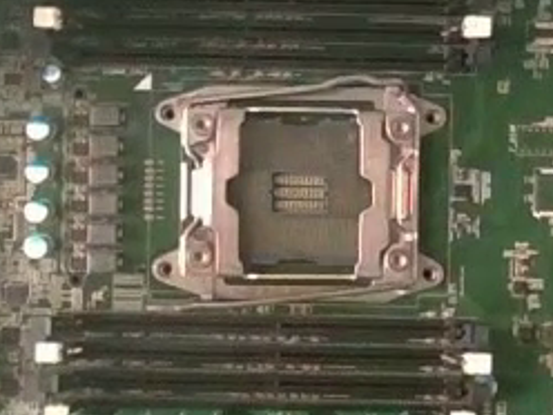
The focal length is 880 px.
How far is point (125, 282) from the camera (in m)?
0.320
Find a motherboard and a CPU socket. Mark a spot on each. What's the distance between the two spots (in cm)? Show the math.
Motherboard: pixel (241, 208), depth ≈ 31.7 cm
CPU socket: pixel (299, 179), depth ≈ 31.7 cm
Offset in the image plane ≈ 2.3 cm
Depth offset = 31.7 − 31.7 = 0.0 cm
Distance = √(offset in the image plane² + depth offset²) = √(2.3² + 0.0²) = 2.3 cm
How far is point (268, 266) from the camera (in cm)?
31.8
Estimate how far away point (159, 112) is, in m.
0.319
